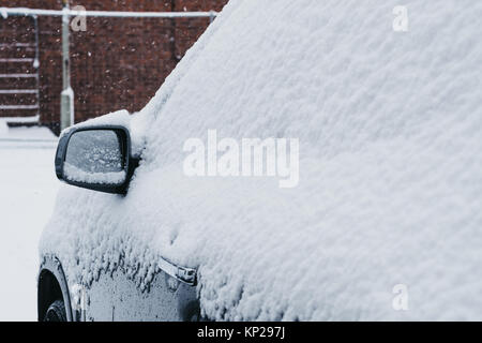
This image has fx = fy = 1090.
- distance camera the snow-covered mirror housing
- 3.14 m.
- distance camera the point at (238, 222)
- 2.43 m.
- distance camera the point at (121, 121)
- 3.07 m.
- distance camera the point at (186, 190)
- 2.70 m.
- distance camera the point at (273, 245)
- 2.30 m.
